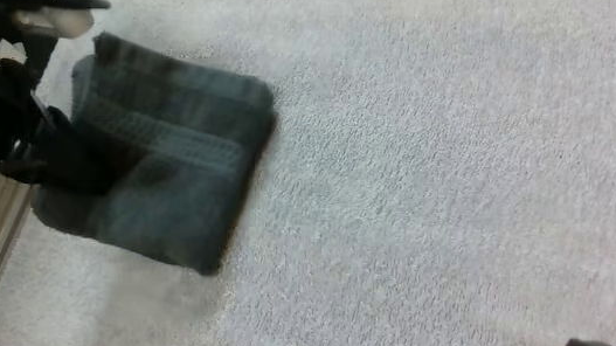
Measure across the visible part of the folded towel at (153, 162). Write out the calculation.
Real span ≈ 15.6 cm
Opposite edges: (127, 249), (184, 61)
Span in pixels = √((184 - 127)² + (249 - 61)²) = 196 px
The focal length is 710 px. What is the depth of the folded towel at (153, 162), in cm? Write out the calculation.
Distance from the camera = focal length · real span / span in pixels = 710 · 15.6 / 196 = 56.5 cm
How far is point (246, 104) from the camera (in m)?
0.52
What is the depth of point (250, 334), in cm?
47.7
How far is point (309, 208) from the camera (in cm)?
48.7
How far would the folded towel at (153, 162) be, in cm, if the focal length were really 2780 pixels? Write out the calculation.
Distance from the camera = focal length · real span / span in pixels = 2780 · 15.6 / 196 = 221.3 cm
